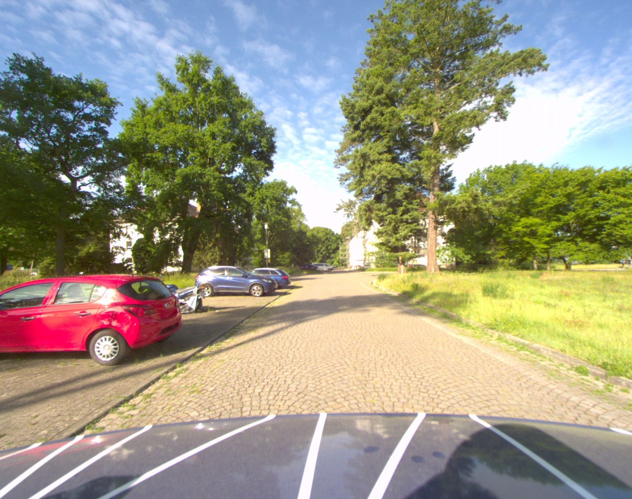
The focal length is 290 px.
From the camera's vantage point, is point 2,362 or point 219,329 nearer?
point 2,362

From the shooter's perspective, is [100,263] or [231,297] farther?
[100,263]

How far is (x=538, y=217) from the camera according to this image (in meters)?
30.3

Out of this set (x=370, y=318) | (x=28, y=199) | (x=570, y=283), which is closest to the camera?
(x=370, y=318)

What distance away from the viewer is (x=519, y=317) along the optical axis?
7.63 metres

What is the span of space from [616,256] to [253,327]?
7754cm

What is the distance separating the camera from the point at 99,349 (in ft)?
15.2

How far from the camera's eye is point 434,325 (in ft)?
26.4

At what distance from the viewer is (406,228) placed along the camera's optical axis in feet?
84.3

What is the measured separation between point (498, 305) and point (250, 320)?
8.19m

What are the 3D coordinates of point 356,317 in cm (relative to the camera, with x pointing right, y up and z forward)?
(125, -210, 873)

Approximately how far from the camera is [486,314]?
7929mm

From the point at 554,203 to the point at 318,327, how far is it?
30.9m

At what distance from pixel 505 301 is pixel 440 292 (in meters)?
2.43

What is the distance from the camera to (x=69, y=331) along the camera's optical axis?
15.3 ft

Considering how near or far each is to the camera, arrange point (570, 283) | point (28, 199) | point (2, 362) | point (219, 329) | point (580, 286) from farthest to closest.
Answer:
1. point (28, 199)
2. point (570, 283)
3. point (580, 286)
4. point (219, 329)
5. point (2, 362)

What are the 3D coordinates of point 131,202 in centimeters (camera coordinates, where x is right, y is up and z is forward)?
(-1630, 404, 2656)

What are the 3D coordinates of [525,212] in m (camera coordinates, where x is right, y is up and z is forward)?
(22.98, 3.95, 31.57)

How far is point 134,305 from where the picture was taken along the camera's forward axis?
5.03 meters

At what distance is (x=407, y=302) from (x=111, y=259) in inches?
1347

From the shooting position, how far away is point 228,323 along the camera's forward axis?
8.71 meters

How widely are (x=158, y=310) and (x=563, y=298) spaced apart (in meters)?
12.9

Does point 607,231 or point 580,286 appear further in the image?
point 607,231
